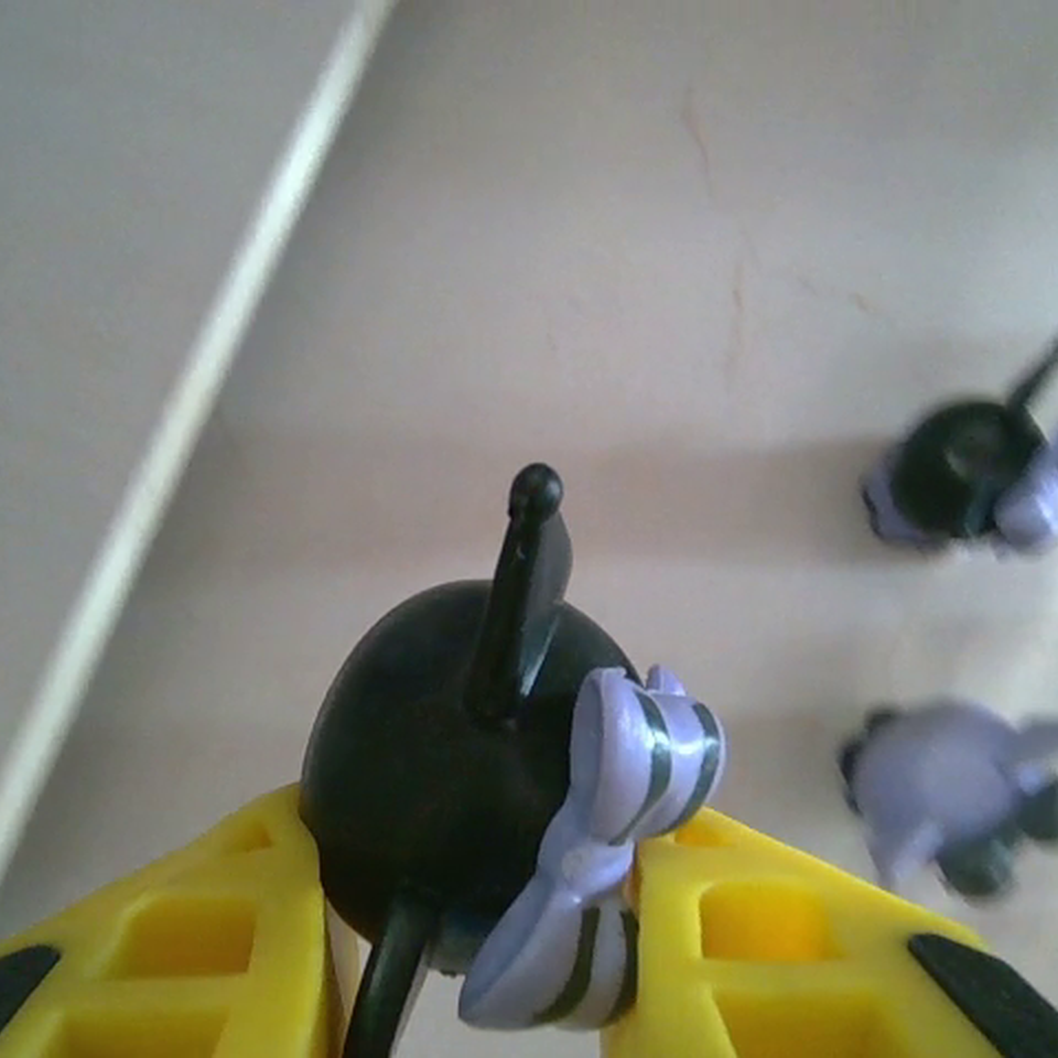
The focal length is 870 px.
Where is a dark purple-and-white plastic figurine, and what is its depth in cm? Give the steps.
Position in the image: (948, 783)
Edges: (958, 892), (983, 708)
Span in the image = √((983 - 958)² + (892 - 708)²) = 186 px
Actual span ≈ 3.8 cm
Depth = focal length × actual span / span in the image = 870 × 3.8 / 186 = 17.8 cm
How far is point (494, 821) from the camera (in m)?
0.074
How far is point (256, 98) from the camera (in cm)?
19.7
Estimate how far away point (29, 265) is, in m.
0.194
